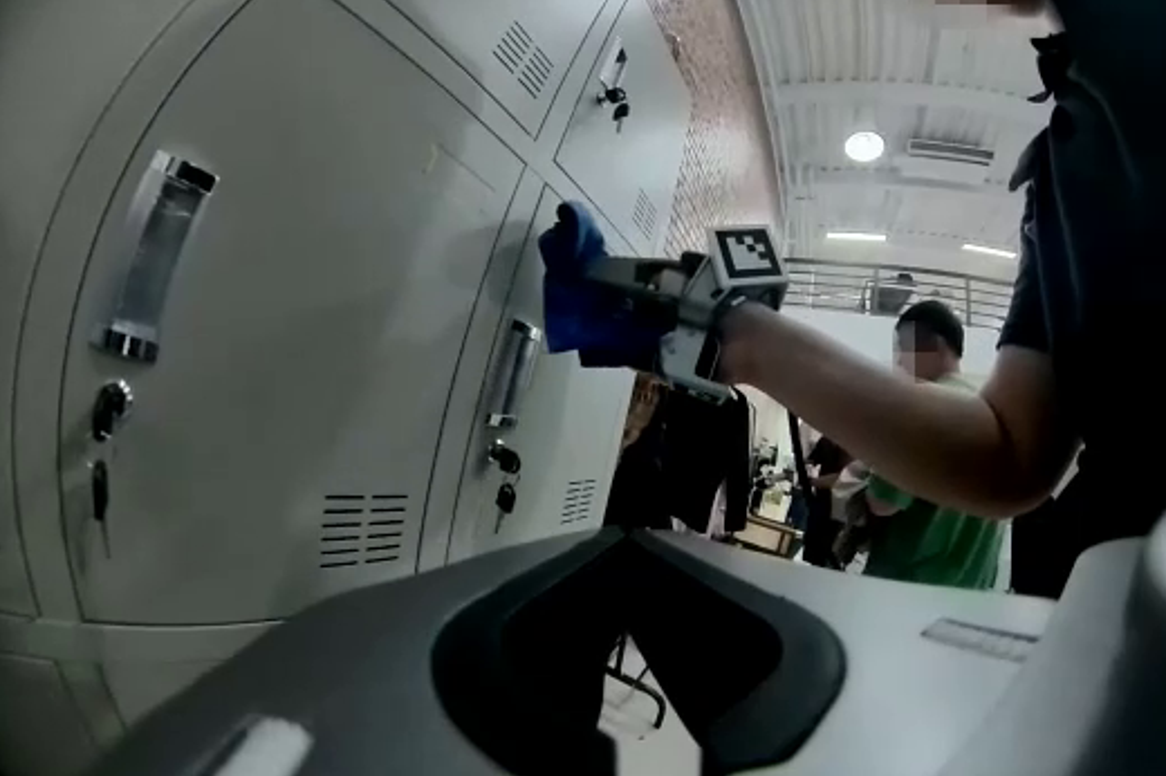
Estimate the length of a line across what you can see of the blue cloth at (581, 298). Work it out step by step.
Physical span: about 14.2 cm
Opposite edges: (541, 241), (628, 366)
Apparent span = sqrt((628 - 541)^2 + (366 - 241)^2) = 152 px
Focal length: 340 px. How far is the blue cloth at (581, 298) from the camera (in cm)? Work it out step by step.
Distance = focal length * physical span / apparent span = 340 * 14.2 / 152 = 31.8 cm
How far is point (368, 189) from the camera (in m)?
0.180
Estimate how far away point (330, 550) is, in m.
0.182
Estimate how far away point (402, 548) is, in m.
0.235
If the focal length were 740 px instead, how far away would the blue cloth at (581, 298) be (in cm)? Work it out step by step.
Distance = focal length * physical span / apparent span = 740 * 14.2 / 152 = 69.1 cm
